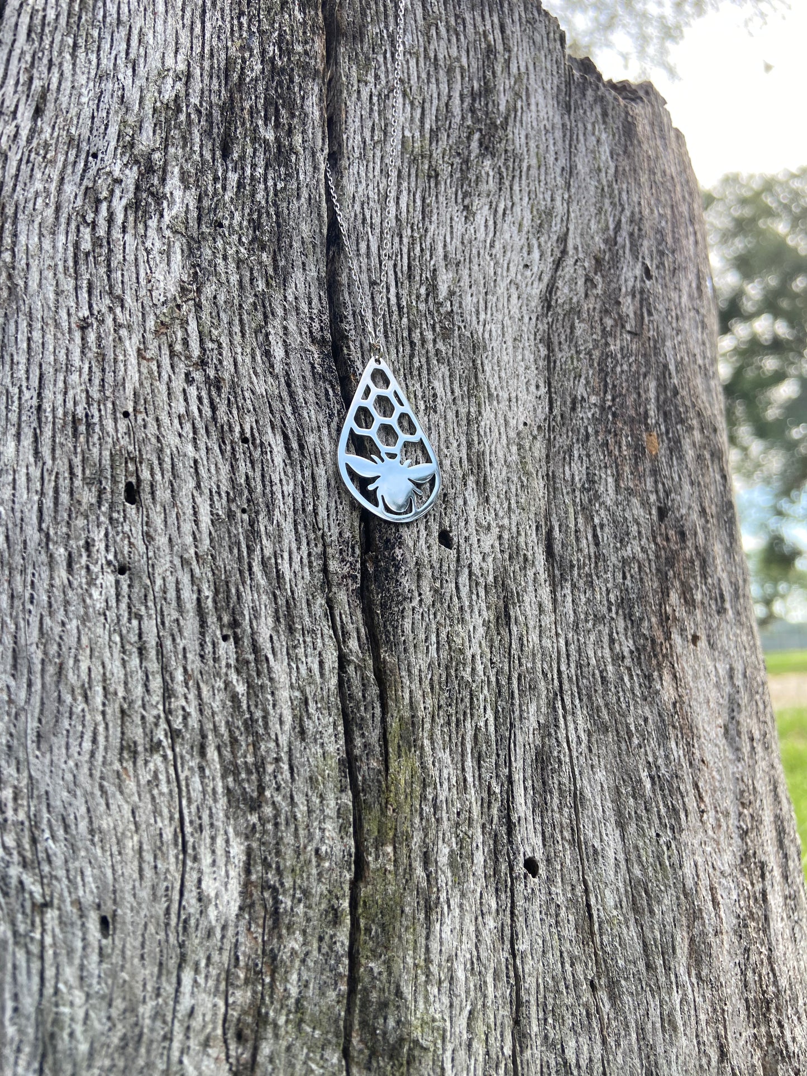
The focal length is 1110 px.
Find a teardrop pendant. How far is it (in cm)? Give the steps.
Position in the image: (386, 451)
Opposite edges: (367, 365), (404, 522)
Size in pixels = √((404 - 367)² + (522 - 365)²) = 161 px
True size ≈ 3.1 cm
Depth = focal length · true size / size in pixels = 1110 · 3.1 / 161 = 21.4 cm
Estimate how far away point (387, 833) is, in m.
0.201
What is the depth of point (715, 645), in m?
0.242
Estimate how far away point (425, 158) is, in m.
0.228
